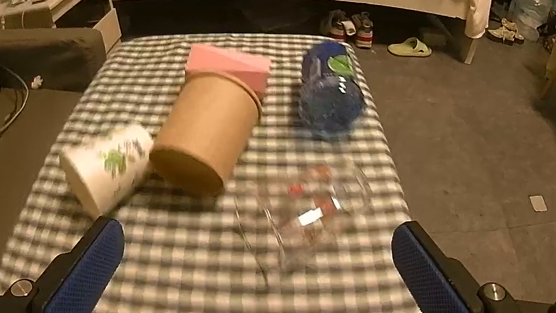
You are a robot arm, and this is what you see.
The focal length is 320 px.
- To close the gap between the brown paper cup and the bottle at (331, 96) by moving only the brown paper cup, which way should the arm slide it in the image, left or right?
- right
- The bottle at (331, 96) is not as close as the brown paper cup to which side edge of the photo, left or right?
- left
